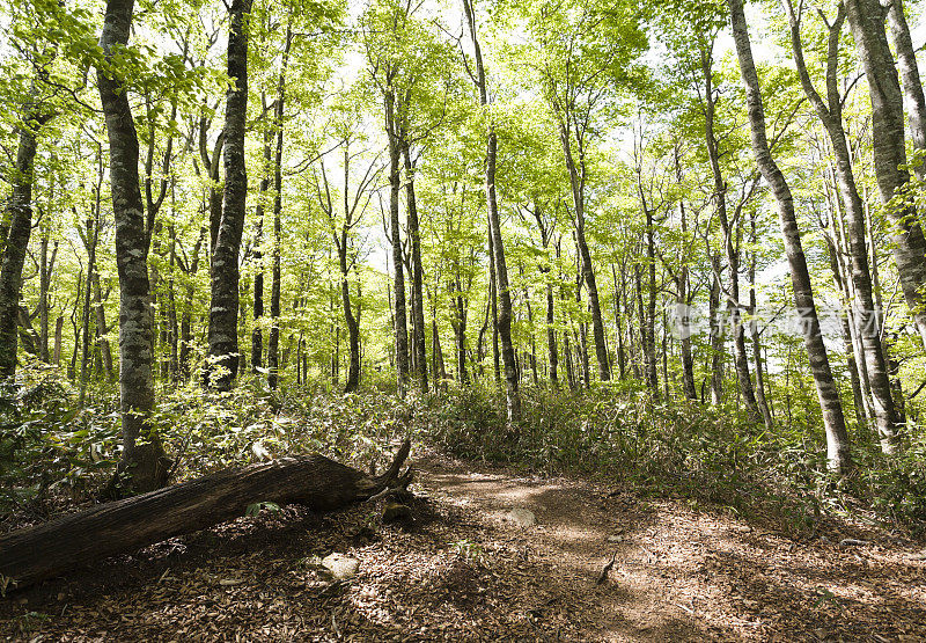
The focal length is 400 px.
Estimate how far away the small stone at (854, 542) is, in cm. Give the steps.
Opposite edges: (839, 543), (869, 543)
Real size ≈ 36.2 cm
Size in pixels = 869 - 839 = 30 px
Depth = focal length × real size / size in pixels = 400 × 36.2 / 30 = 482.7 cm
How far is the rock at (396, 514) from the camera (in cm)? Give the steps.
Opposite edges: (381, 513), (411, 513)
Real size ≈ 34.7 cm
Size in pixels = 411 - 381 = 30 px
Depth = focal length × real size / size in pixels = 400 × 34.7 / 30 = 462.7 cm
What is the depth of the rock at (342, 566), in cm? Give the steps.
Opposite edges: (320, 563), (359, 563)
Real size ≈ 36.4 cm
Size in pixels = 359 - 320 = 39 px
Depth = focal length × real size / size in pixels = 400 × 36.4 / 39 = 373.3 cm
